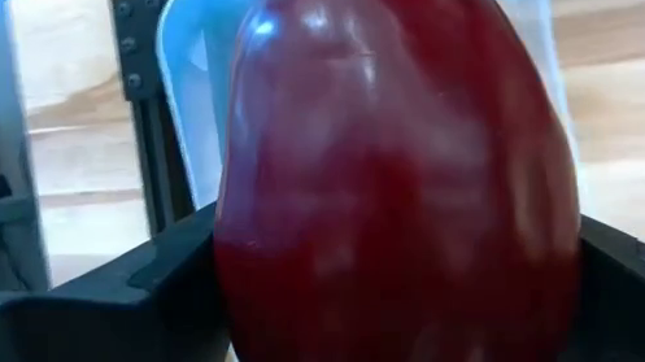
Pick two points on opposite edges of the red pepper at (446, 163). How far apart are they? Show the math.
Real size ≈ 6.1 cm
Opposite edges: (226, 163), (571, 163)
Apparent size = 571 − 226 = 345 px
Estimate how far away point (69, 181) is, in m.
0.295
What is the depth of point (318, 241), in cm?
6.7
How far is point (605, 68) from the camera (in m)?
0.189
